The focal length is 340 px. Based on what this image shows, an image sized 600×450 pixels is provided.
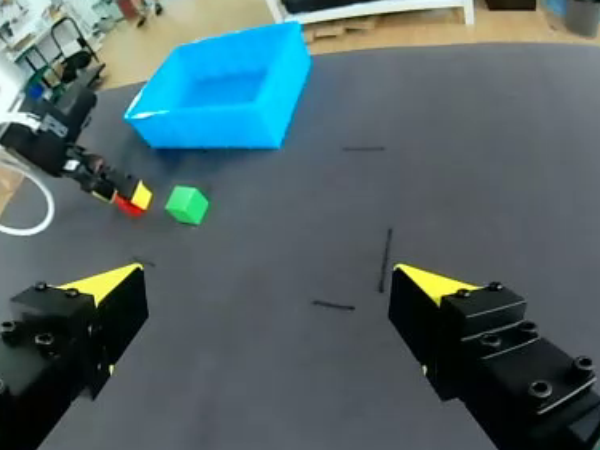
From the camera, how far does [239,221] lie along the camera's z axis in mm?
350

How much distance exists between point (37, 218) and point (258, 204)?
457mm

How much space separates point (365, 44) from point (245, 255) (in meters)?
1.633

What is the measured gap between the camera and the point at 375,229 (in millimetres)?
295

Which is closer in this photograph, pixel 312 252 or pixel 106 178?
pixel 312 252

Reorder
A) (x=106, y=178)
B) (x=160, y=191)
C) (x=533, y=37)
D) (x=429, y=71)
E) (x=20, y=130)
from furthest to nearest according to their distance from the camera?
(x=533, y=37)
(x=160, y=191)
(x=429, y=71)
(x=106, y=178)
(x=20, y=130)

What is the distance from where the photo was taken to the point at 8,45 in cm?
275.8

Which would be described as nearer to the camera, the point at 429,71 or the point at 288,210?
the point at 288,210

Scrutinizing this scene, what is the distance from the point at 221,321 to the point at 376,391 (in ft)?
0.492

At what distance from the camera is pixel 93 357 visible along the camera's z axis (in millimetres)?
73

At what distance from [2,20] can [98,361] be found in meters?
5.229

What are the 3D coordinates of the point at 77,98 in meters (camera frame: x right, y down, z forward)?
(-0.244, -0.127, 0.294)

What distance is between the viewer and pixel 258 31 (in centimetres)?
40.3

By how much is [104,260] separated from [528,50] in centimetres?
61.1

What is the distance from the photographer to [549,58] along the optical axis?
30.3 cm

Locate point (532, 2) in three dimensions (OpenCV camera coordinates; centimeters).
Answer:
(133.2, -112.2, 123.8)

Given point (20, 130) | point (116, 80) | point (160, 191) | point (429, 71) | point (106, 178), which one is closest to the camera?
point (20, 130)

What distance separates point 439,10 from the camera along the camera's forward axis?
1.521 metres

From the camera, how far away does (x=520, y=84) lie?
1.000ft

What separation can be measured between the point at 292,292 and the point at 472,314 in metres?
0.229

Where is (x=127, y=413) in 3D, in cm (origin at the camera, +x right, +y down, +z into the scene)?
(-16.4, 20.1, 27.1)

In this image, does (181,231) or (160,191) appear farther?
(160,191)

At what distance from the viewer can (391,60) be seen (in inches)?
15.56
